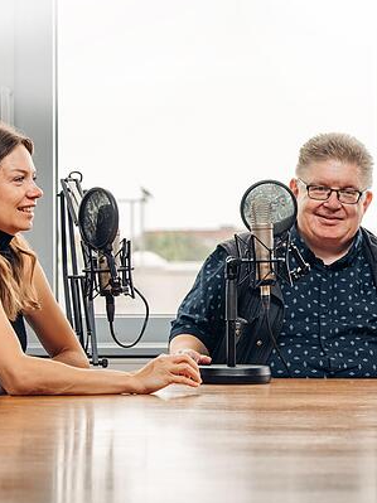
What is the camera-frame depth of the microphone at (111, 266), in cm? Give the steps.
Opposite edges: (119, 233), (118, 291)
True size across the line of sight ≈ 14.9 cm
Size in the image = √((119 - 118)² + (291 - 233)²) = 58 px
Focal length ≈ 1120 px
Depth = focal length · true size / size in the image = 1120 · 14.9 / 58 = 287.7 cm
